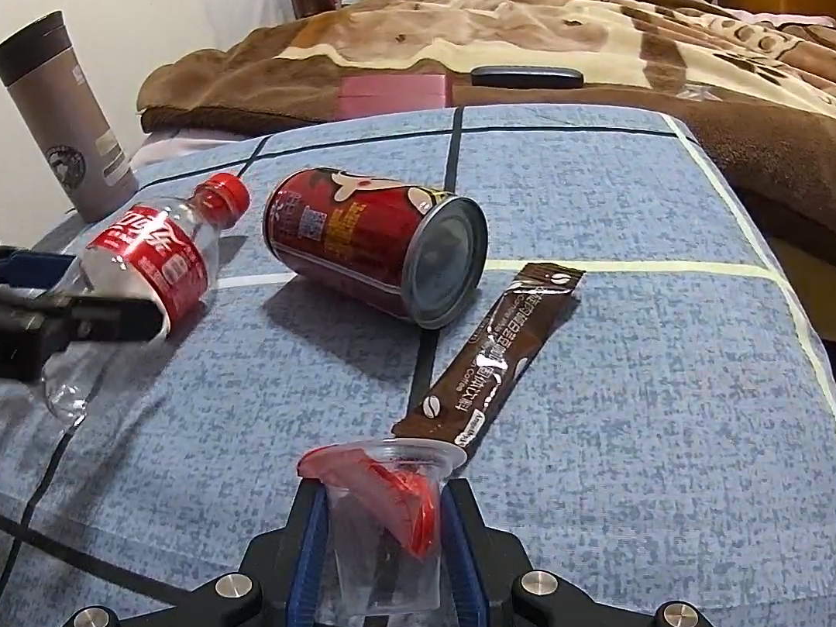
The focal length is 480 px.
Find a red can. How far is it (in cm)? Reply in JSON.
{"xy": [366, 242], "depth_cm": 16.0}
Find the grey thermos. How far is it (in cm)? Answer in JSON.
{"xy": [68, 111], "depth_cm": 28.8}
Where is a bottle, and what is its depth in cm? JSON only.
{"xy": [141, 266], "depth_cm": 18.7}
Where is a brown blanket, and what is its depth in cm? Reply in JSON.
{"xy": [622, 42], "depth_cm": 56.3}
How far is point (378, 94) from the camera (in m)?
0.38
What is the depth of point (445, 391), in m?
0.15
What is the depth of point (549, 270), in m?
0.18
